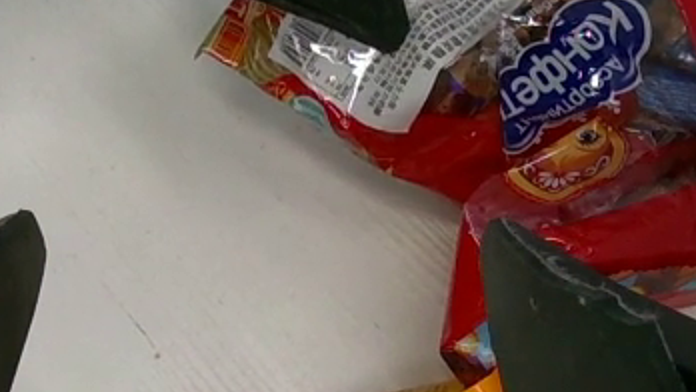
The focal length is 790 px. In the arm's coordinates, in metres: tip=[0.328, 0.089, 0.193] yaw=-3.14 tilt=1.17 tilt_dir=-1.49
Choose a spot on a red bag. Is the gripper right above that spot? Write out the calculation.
Red bag: at (613, 61)
Spot straight below the gripper: (355, 308)
Error right in the image ~ 0.088 m
Error up in the image ~ 0.067 m
Image right, in the arm's axes = (cos(yaw), sin(yaw)) = (cos(-3.14), sin(-3.14)) = (-1.000, -0.002)
Image up, in the arm's axes = (-sin(yaw), cos(yaw)) = (0.002, -1.000)
Move = error right * image right + error up * image up = 0.088 * (-1.000, -0.002) + 0.067 * (0.002, -1.000) = (-0.088, -0.067) m
Target = tip + move = (0.328, 0.089) + (-0.088, -0.067) = (0.240, 0.022) m
Distance to move = sqrt((-0.088)**2 + (-0.067)**2) = 0.111 m
Lined up (within 0.02 m)? 0.111 >= 0.02, so no
